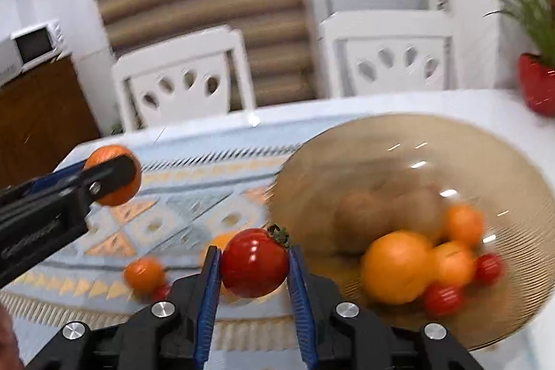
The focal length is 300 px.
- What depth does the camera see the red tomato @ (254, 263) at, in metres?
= 0.107
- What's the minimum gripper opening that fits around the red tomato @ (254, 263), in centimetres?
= 2.6
